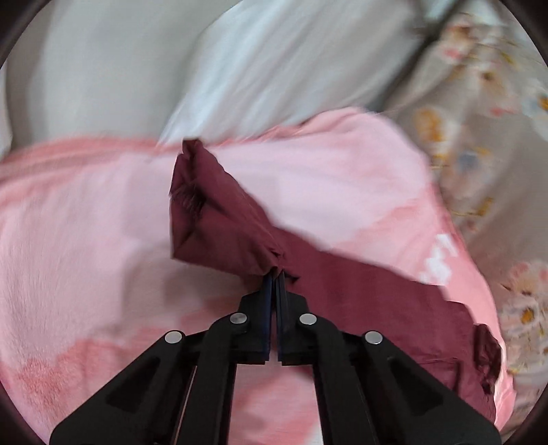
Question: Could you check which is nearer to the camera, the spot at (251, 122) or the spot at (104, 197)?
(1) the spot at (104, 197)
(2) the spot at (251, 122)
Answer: 1

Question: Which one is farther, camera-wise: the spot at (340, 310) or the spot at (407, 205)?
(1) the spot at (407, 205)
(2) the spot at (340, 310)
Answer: 1

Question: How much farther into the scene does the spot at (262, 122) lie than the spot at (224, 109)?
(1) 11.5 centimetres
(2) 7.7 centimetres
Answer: 2

